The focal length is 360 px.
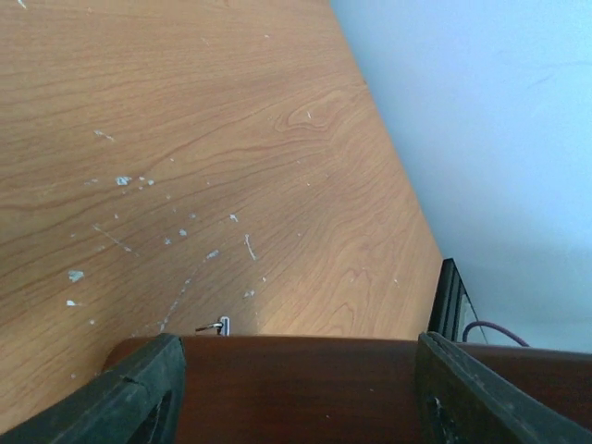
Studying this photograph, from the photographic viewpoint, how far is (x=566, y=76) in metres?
0.506

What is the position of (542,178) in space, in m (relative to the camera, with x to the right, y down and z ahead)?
(0.394, -0.071, 0.566)

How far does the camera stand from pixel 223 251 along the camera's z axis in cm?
23.4

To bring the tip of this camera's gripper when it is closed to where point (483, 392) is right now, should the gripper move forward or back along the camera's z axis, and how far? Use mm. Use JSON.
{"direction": "back", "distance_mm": 34}

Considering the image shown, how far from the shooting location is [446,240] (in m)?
0.671

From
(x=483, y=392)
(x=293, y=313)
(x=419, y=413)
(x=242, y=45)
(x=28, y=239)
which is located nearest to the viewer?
(x=483, y=392)

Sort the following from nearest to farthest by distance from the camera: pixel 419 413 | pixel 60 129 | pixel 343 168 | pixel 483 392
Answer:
pixel 483 392
pixel 419 413
pixel 60 129
pixel 343 168

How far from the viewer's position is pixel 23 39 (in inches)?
6.77

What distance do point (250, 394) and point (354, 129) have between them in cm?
42.6

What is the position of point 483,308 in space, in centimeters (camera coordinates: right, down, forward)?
(36.9, 16.6, 69.7)

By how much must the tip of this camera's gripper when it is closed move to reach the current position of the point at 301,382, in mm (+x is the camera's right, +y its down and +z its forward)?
(1, 12, 11)

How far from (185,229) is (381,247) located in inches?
11.12

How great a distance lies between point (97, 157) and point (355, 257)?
26.4 cm

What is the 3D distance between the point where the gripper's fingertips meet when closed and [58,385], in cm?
11.1

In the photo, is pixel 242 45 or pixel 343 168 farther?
pixel 343 168

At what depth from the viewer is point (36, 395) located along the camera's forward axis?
13.7cm

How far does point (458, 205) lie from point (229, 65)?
0.492 metres

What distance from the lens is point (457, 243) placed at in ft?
2.180

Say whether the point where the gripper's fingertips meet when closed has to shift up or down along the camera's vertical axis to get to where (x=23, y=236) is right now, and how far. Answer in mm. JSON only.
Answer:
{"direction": "up", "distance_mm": 29}

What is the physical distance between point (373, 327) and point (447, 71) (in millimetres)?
429

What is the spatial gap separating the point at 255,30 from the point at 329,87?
13.6 centimetres

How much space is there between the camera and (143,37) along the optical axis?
9.19 inches

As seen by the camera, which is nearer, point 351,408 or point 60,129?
point 351,408

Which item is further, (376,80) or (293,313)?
(376,80)

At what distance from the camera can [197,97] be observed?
0.846ft

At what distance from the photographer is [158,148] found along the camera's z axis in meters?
0.218

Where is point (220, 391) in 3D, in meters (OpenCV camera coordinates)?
(-0.023, 0.053, 0.112)
